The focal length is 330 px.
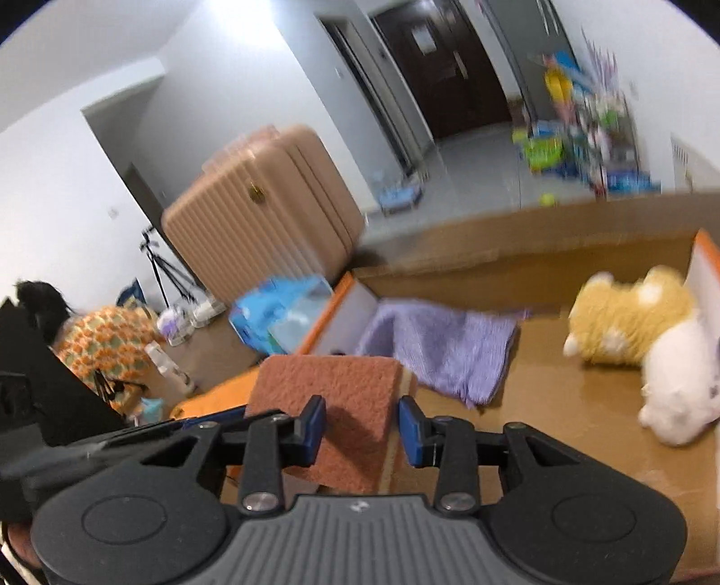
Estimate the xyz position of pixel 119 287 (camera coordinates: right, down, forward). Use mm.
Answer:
(-1878, -296, 2095)

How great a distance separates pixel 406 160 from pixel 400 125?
1.608 feet

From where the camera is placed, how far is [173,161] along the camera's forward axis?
3.05m

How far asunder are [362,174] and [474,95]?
2.36 meters

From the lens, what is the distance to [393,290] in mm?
325

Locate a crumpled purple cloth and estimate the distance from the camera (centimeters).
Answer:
(446, 347), 26.6 centimeters

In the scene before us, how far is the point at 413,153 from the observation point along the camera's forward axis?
3.53 m

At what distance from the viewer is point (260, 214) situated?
422 mm

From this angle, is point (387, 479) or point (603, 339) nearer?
point (387, 479)

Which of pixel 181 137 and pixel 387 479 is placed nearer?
pixel 387 479

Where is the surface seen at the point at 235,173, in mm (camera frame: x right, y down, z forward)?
(-165, -199, 384)

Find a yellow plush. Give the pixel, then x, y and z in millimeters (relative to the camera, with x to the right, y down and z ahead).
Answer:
(630, 315), at (174, -6, 165)

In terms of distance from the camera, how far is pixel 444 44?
299.4 centimetres

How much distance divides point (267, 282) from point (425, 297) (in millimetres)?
254

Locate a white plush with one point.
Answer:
(680, 383)

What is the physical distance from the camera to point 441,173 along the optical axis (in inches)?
118.24

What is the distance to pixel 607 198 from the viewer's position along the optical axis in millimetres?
338

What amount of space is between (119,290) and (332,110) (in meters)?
2.21

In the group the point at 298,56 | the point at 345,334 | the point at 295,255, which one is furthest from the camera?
the point at 298,56

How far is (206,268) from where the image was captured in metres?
0.55
